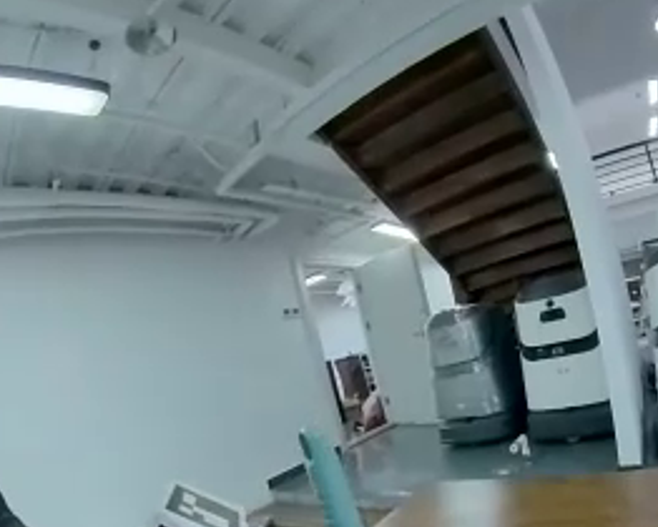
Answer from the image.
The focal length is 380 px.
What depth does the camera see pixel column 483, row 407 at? 2.45 m.
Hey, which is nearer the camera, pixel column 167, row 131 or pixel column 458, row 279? Pixel column 167, row 131.
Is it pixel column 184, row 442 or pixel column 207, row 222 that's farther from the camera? Pixel column 207, row 222.
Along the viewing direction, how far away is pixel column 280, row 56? 2.21 m.
